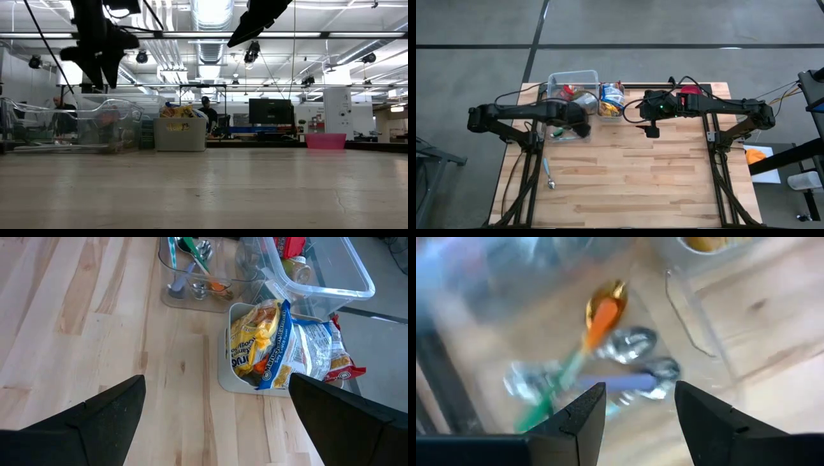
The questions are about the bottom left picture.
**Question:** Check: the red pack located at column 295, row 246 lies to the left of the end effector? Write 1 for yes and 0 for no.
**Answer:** 0

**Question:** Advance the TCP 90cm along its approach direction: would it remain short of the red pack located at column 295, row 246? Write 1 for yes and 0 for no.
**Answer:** 0

